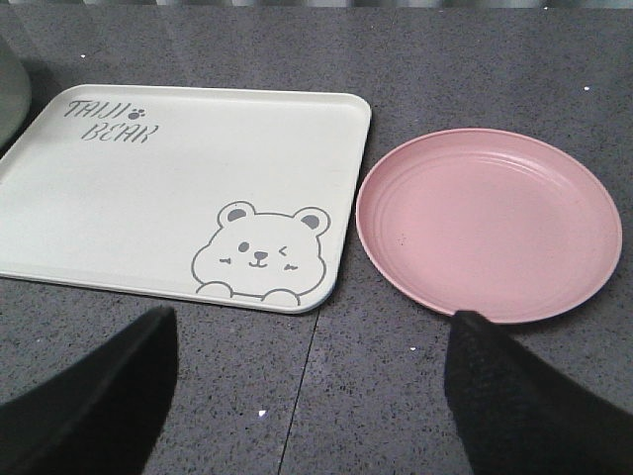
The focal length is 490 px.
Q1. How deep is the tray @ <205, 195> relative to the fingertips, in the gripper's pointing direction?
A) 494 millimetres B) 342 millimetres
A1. B

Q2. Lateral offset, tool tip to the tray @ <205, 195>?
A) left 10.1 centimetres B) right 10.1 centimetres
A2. A

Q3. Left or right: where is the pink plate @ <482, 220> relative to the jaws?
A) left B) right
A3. B

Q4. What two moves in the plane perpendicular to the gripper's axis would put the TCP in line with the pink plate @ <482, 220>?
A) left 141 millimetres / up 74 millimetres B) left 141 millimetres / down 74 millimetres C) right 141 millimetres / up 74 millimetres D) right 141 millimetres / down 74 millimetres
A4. D

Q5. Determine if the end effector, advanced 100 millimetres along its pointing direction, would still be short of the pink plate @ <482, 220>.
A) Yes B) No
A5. A

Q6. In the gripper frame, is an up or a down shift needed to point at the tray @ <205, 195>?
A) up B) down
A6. B

